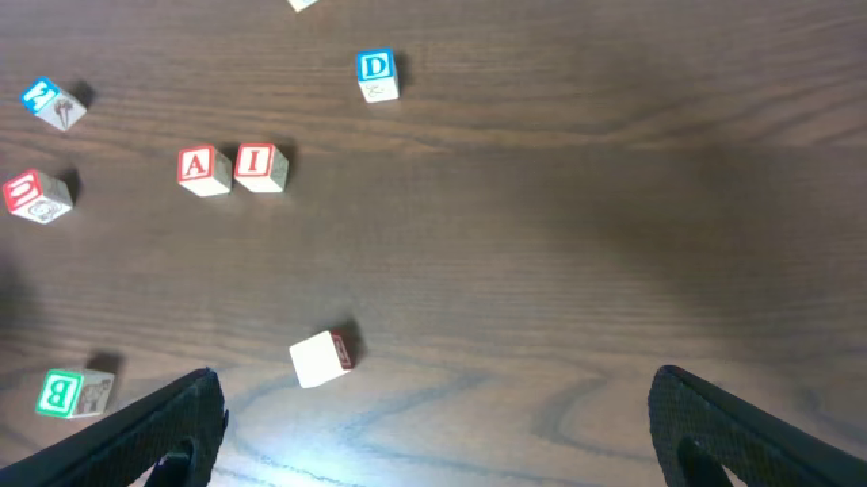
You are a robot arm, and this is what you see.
Question: Is the red-faced cube at column 203, row 164 inside 200 millimetres of the manipulator's finger tips? Yes or no?
Answer: No

